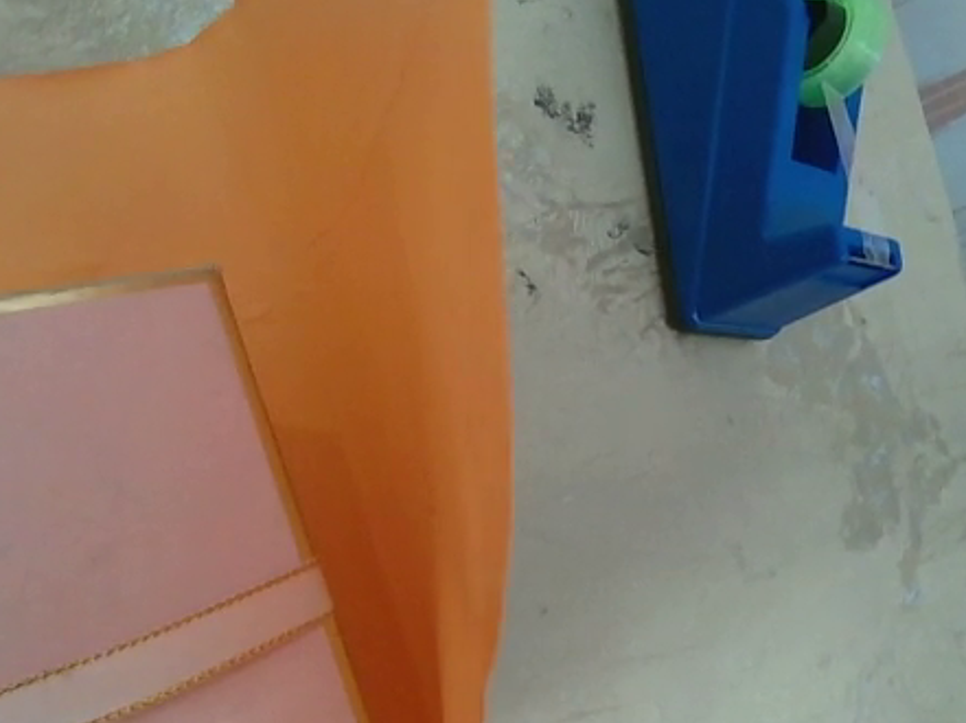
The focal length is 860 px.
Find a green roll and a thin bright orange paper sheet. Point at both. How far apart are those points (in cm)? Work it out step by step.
Green roll: pixel (853, 23), depth ≈ 29.1 cm
Thin bright orange paper sheet: pixel (301, 152), depth ≈ 22.1 cm
Offset across the image ≈ 19.0 cm
Depth offset = 29.1 − 22.1 = 7.0 cm
Total distance = √(offset across the image² + depth offset²) = √(19.0² + 7.0²) = 20.2 cm
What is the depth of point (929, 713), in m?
0.401
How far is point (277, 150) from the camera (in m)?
0.222
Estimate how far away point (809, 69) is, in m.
0.299
